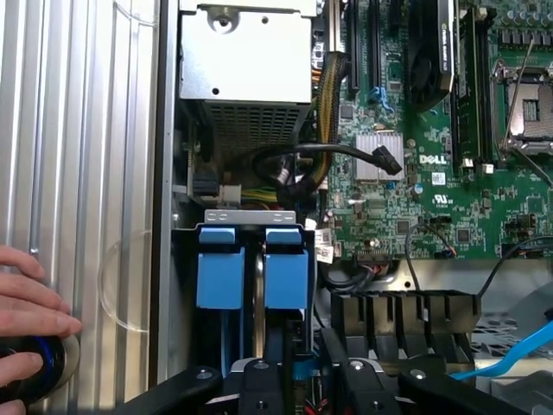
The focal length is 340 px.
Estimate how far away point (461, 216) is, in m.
0.319
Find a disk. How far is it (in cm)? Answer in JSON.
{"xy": [285, 265], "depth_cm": 16.6}
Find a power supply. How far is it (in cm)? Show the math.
Location: (247, 52)
Endpoints: (180, 79), (310, 79)
Span in pixels = 310 − 180 = 130 px
Actual span ≈ 6.2 cm
Depth = focal length × actual span / span in pixels = 340 × 6.2 / 130 = 16.2 cm
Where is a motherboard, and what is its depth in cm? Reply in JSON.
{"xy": [431, 172], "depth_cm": 32.0}
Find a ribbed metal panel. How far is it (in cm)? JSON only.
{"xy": [77, 172], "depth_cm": 32.1}
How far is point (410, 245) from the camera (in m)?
0.313
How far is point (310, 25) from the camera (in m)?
0.166
